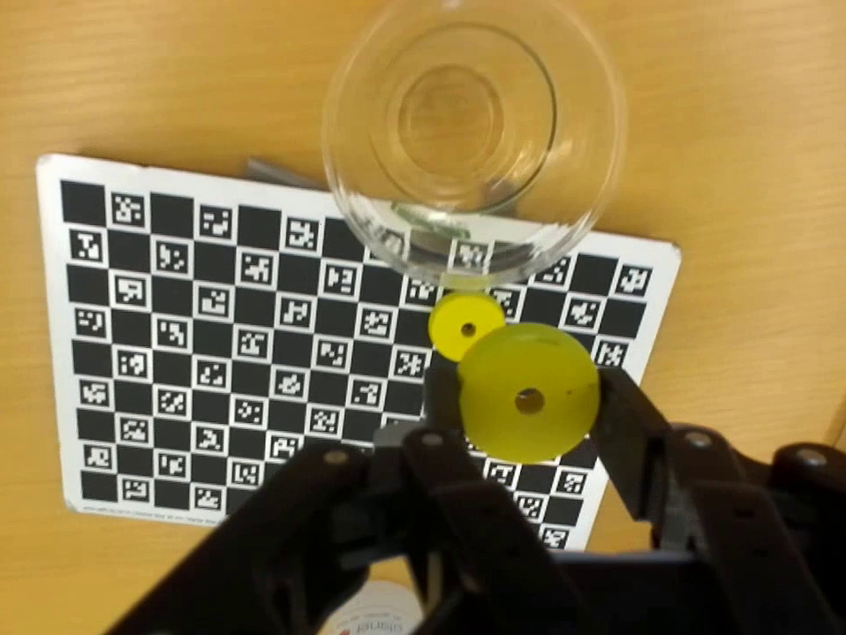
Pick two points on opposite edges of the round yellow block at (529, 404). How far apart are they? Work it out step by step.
Physical size ≈ 3.7 cm
Opposite edges: (523, 323), (535, 464)
Apparent size = √((535 − 523)² + (464 − 323)²) = 142 px
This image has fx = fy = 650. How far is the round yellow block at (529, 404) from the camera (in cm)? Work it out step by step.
Depth = focal length × physical size / apparent size = 650 × 3.7 / 142 = 16.9 cm
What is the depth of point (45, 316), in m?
0.337
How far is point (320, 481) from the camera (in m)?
0.111
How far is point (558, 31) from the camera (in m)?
0.291
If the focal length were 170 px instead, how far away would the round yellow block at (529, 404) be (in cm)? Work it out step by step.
Depth = focal length × physical size / apparent size = 170 × 3.7 / 142 = 4.4 cm
